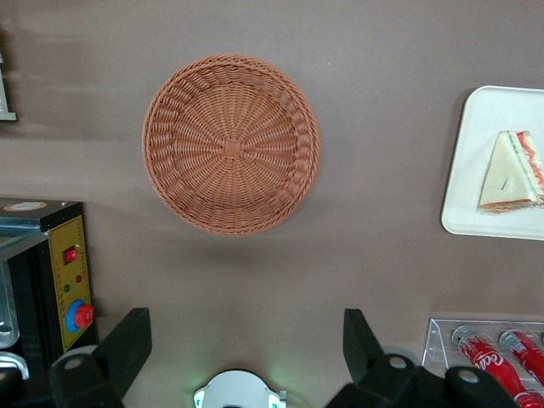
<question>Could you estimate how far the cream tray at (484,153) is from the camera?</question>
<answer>58.7 cm or so.</answer>
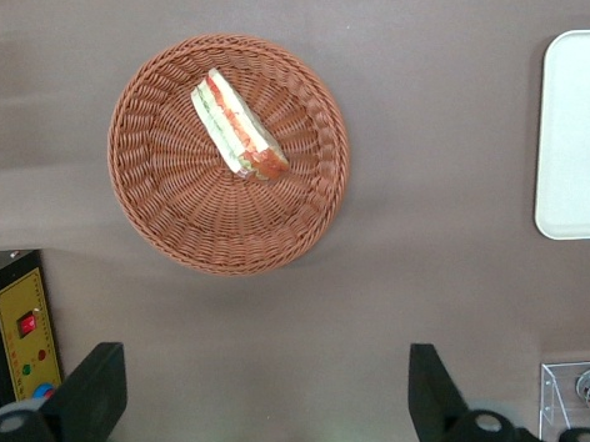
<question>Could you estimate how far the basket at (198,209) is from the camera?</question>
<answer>64.2 cm or so.</answer>
